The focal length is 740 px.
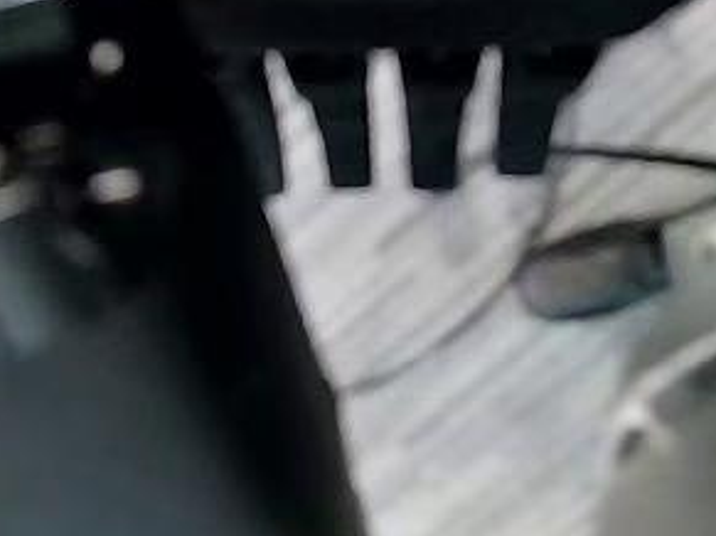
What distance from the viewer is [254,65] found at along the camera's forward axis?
114 mm

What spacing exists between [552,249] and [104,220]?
1.792 ft

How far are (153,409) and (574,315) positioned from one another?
0.548m

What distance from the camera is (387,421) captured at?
64.7cm

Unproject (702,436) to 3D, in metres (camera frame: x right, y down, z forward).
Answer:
(0.084, 0.041, 0.181)

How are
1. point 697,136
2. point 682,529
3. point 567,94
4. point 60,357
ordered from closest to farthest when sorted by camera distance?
1. point 60,357
2. point 567,94
3. point 682,529
4. point 697,136

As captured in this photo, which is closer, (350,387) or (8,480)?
(8,480)

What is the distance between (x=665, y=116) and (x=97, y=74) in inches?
21.84

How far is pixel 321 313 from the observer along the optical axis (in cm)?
64.8

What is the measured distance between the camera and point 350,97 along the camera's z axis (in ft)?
0.367

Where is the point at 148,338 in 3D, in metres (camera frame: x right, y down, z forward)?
(-0.021, 0.007, 0.078)

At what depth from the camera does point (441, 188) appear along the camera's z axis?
135 mm

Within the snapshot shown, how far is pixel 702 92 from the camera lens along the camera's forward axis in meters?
0.540

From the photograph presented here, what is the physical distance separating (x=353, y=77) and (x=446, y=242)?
0.513 metres

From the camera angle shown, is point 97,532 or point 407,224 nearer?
point 97,532

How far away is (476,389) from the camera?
2.046 ft

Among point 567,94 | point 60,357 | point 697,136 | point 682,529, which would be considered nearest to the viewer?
point 60,357

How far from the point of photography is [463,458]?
0.636 meters

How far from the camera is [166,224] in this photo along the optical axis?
76 mm

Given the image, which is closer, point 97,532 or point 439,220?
point 97,532

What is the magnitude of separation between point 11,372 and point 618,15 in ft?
0.220

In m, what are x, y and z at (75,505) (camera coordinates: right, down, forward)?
(-0.030, 0.025, 0.085)
